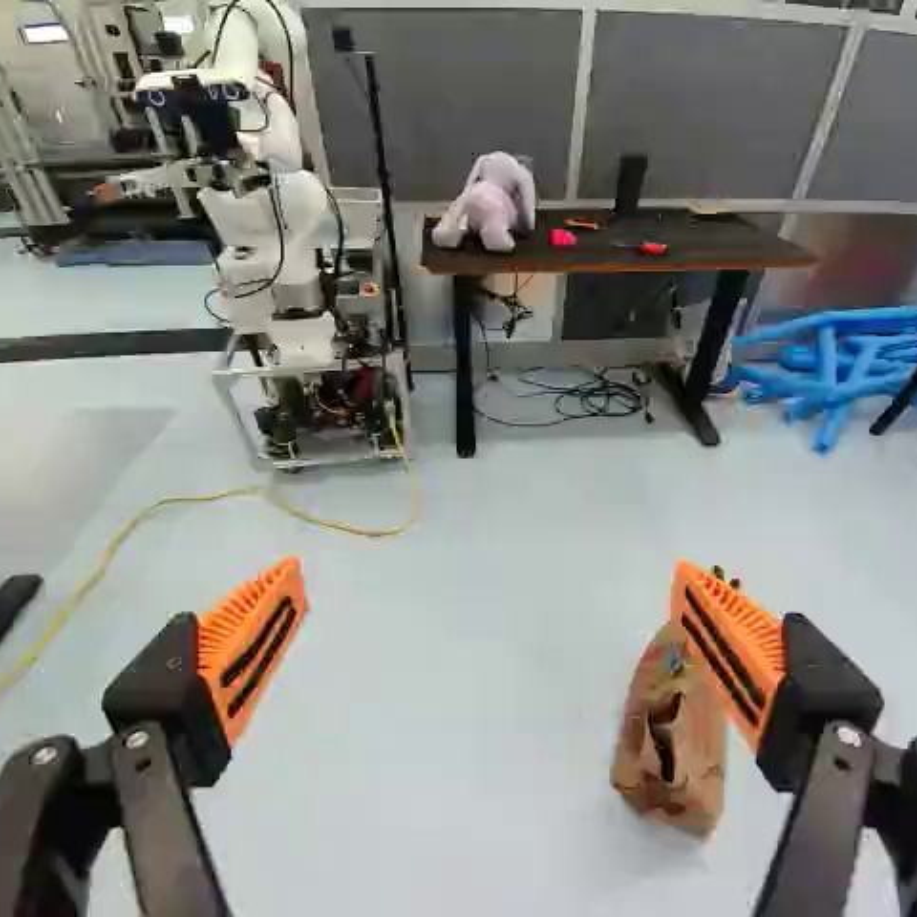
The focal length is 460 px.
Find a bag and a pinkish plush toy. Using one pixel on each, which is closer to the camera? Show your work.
Bag: at (675, 746), depth ≈ 63.2 cm
Pinkish plush toy: at (493, 203), depth ≈ 120.2 cm
Compare the depths: 63.2 < 120.2
Answer: bag
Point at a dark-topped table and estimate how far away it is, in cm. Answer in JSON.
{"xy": [703, 239], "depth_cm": 133.5}
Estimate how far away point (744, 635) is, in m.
0.133
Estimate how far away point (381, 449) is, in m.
1.485
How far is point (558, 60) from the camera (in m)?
1.384
